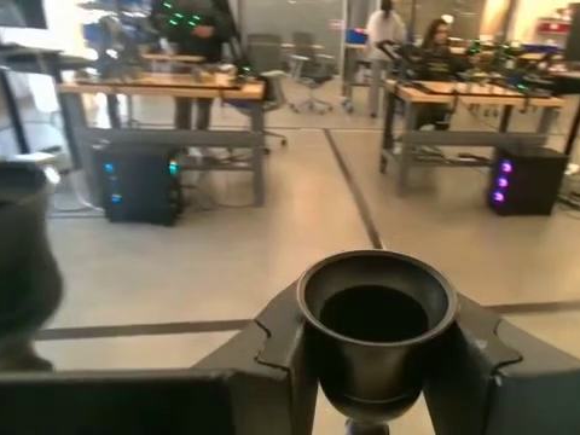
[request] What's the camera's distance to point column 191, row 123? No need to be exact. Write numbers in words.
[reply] ten feet
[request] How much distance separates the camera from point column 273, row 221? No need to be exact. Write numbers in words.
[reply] nine feet
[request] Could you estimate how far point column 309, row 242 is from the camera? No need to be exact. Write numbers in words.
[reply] eight feet
